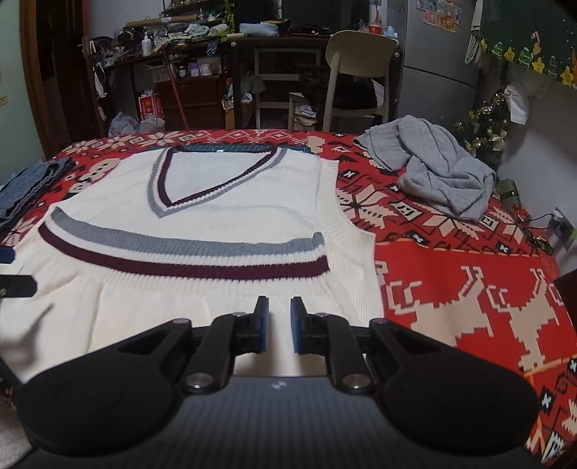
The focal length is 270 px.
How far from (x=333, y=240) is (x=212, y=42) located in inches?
66.52

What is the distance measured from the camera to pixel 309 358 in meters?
0.15

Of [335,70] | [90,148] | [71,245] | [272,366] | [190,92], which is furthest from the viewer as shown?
[190,92]

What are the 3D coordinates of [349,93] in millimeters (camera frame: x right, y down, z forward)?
(277, -556, 902)

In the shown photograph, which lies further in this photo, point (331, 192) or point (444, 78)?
point (444, 78)

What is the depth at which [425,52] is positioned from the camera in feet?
3.33

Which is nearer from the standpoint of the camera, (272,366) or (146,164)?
(272,366)

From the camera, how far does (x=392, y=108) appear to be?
130.2cm

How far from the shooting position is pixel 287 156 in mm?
367

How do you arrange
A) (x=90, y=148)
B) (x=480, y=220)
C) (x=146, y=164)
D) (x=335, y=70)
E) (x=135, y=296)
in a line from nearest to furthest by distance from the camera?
(x=135, y=296) → (x=480, y=220) → (x=146, y=164) → (x=90, y=148) → (x=335, y=70)

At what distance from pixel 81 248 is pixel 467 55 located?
5.237 feet

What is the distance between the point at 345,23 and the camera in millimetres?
1369

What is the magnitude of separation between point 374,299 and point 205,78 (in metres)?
1.75

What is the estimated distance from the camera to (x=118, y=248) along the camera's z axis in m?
0.22

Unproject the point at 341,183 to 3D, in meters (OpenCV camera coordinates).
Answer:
(0.081, -0.069, 0.332)

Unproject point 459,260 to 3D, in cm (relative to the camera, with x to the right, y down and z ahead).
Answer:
(18.1, 2.3, 22.2)

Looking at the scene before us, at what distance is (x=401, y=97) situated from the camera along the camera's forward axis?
1.22 m

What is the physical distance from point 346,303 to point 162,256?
154mm

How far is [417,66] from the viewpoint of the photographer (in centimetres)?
107.9

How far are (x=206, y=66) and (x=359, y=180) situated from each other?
5.398ft

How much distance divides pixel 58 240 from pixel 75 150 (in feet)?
1.43

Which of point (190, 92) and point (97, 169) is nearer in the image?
point (97, 169)

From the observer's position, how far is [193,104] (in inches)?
61.74
